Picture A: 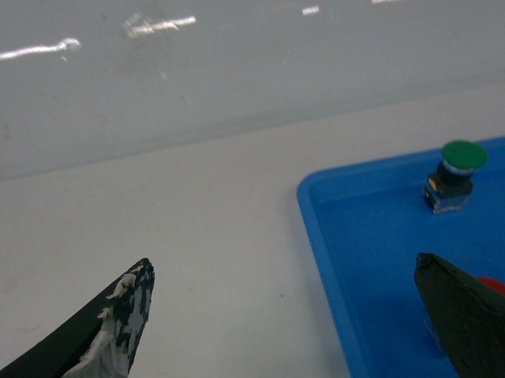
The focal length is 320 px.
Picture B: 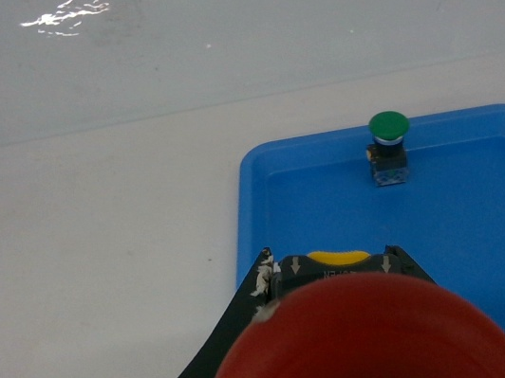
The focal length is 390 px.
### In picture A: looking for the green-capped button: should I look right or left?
right

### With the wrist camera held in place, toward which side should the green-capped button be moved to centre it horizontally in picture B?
left

